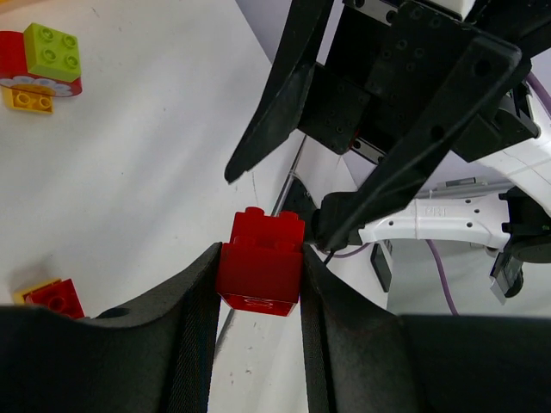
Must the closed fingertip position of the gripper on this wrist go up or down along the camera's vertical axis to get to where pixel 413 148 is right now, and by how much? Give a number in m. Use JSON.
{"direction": "up", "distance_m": 0.046}

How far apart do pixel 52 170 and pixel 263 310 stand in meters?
0.277

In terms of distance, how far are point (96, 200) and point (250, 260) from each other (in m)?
0.282

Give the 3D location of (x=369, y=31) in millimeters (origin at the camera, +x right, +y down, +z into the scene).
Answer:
(51, -96, 180)

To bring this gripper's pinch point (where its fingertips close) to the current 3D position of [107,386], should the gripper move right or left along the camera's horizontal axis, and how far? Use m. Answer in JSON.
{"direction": "left", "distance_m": 0.019}

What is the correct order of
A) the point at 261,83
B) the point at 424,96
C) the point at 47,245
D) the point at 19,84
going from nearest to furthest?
the point at 424,96 → the point at 19,84 → the point at 47,245 → the point at 261,83

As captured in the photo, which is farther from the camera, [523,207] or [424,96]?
[523,207]

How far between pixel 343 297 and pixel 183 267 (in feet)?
1.200

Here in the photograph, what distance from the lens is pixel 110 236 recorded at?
1.159ft

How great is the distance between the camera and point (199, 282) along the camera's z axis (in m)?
0.099

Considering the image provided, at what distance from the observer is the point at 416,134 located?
0.516 feet

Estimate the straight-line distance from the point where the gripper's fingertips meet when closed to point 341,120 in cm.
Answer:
10.5

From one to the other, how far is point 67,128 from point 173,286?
0.309m

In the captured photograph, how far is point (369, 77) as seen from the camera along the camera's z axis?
0.184 m

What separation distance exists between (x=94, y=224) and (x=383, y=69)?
305 mm

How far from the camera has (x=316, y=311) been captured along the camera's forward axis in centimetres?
8.0

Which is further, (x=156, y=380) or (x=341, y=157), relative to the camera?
(x=341, y=157)

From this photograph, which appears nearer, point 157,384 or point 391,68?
point 157,384

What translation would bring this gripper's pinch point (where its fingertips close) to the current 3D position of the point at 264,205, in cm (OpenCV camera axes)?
(-1.0, -2.4, 42.7)

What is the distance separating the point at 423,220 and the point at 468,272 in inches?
34.66

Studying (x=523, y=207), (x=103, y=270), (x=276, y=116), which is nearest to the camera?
(x=276, y=116)

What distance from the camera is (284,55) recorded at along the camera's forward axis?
0.178 m

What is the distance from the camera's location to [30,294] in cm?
25.8

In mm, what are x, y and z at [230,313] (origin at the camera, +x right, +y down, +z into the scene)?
(-63, 150, 480)

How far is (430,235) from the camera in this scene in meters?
0.478

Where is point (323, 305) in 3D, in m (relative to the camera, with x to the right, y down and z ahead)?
(0.012, 0.024, 0.083)

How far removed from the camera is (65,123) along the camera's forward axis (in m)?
0.328
